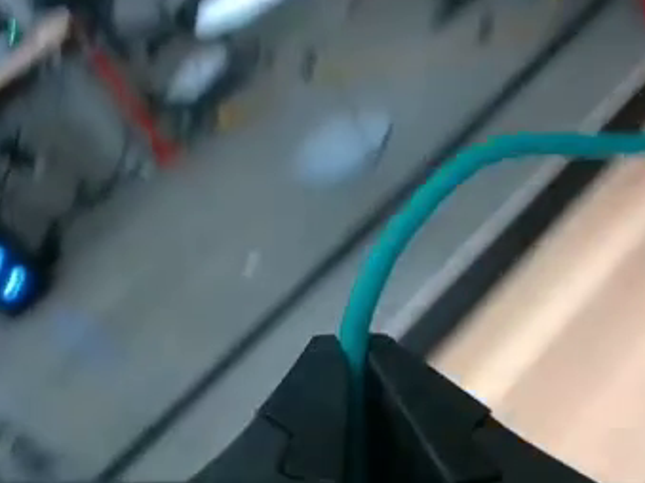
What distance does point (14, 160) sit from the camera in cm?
298.2

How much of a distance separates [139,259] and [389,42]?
144.3 centimetres

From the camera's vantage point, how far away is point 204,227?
233.0 cm

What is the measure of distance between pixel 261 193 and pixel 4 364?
3.888 feet

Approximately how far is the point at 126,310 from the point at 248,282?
20.40 inches

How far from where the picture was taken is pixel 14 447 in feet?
5.39

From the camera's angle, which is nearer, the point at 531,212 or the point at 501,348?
the point at 501,348

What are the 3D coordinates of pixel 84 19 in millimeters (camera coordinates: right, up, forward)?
(-1151, 1069, 2916)

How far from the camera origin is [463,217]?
1.72 meters

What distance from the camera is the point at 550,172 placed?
0.45 m

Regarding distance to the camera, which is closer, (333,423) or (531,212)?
(333,423)

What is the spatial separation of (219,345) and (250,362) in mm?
156

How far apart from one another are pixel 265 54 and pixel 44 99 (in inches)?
46.60

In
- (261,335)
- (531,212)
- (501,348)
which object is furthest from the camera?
(261,335)

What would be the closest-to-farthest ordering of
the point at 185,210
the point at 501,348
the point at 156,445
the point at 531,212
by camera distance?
the point at 501,348
the point at 531,212
the point at 156,445
the point at 185,210

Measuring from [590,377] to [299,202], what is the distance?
183.0 cm

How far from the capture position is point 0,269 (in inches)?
93.05

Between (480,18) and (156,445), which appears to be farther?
(480,18)

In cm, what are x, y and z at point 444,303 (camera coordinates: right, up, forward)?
(8.0, -4.1, 41.3)

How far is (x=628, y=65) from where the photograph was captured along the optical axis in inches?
73.95

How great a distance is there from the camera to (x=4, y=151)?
2938mm

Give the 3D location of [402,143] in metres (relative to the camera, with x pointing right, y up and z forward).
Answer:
(0.266, 0.332, 2.132)

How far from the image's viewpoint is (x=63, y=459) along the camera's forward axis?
5.657 ft
